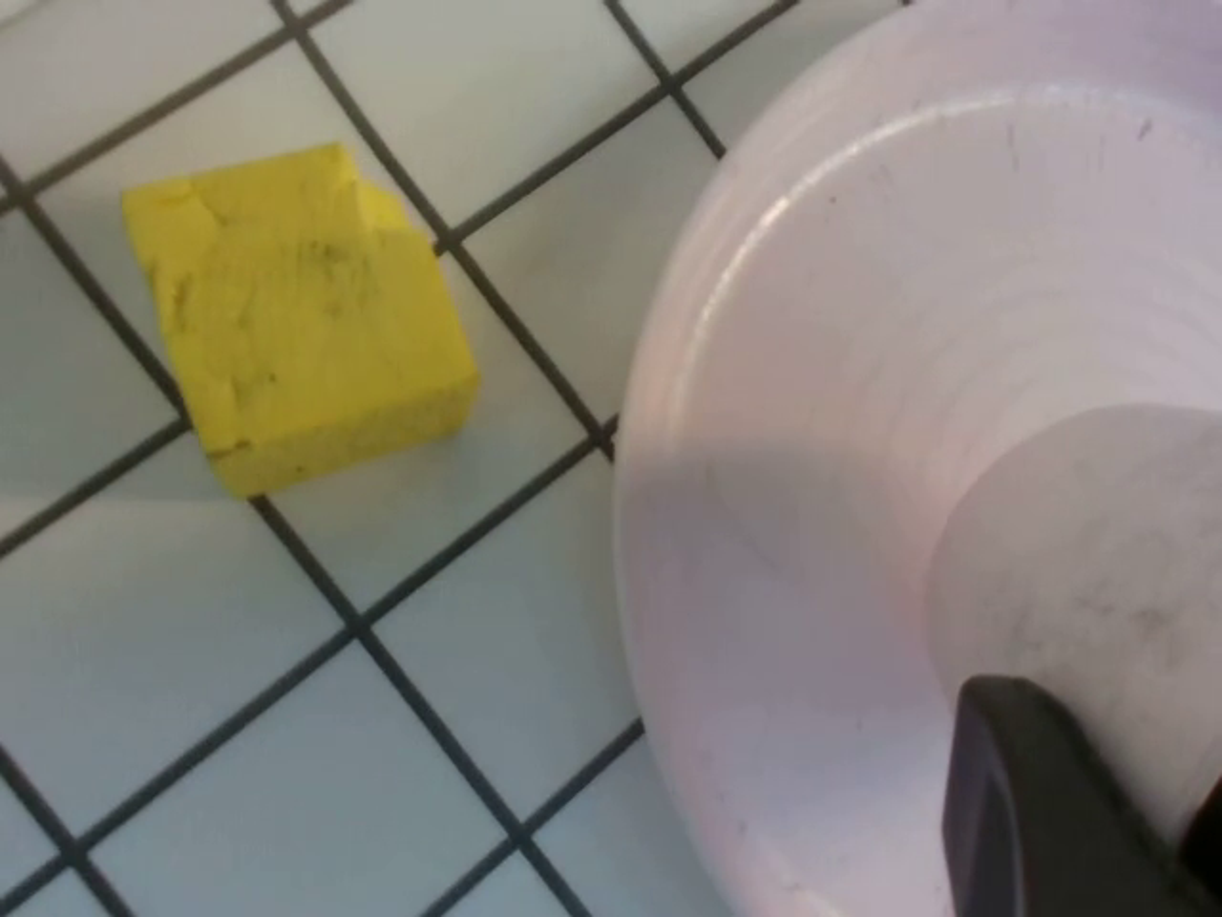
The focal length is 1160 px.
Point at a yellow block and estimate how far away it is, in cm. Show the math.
Location: (296, 316)
Edge pixels: (257, 160), (355, 464)
Apparent size = √((355 − 257)² + (464 − 160)²) = 319 px
Real size ≈ 4.5 cm
Depth = focal length × real size / apparent size = 1160 × 4.5 / 319 = 16.4 cm
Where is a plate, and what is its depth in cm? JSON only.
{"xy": [802, 383], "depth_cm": 19.3}
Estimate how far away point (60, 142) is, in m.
0.179
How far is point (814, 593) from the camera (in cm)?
18.7
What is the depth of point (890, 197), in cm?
20.2
